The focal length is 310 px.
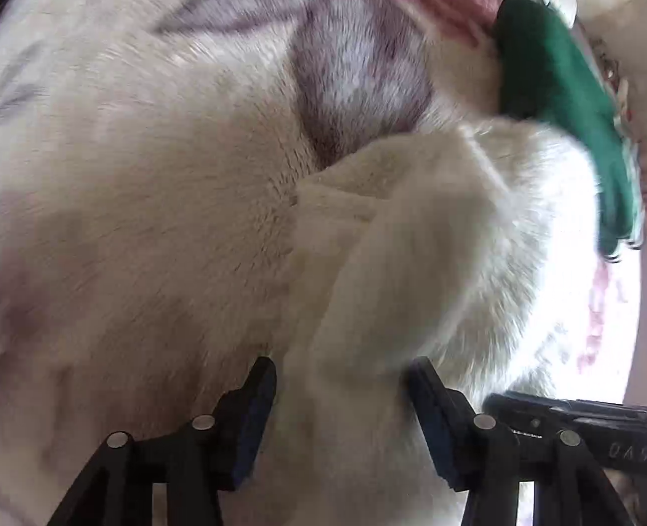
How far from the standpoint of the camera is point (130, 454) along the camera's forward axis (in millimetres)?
55

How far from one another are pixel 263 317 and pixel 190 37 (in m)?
0.135

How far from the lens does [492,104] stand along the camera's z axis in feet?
0.550

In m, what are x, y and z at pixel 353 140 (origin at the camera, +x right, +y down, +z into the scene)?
(0.013, -0.056, 0.132)

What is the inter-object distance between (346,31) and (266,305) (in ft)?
0.491

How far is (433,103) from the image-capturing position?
0.150m

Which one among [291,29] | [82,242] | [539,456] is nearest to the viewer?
[539,456]

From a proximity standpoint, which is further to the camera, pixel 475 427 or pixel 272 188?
pixel 272 188

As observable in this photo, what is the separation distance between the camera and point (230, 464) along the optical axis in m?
0.058

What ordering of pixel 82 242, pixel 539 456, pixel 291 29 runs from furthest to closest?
pixel 291 29
pixel 82 242
pixel 539 456

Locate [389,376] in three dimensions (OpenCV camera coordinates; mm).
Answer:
(21, 37, 93)

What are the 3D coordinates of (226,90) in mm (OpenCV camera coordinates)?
(-42, -74, 111)

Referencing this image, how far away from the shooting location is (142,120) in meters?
0.099

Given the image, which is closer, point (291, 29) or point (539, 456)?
point (539, 456)

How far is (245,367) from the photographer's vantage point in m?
0.106

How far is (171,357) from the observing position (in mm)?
99

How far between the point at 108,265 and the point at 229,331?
5.3 cm

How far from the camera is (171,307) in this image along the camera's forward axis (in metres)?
0.101

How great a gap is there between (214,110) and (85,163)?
5.8cm

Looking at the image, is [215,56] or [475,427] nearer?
[475,427]

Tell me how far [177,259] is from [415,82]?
0.501 ft

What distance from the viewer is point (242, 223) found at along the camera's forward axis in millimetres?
112

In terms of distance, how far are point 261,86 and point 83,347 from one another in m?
0.129
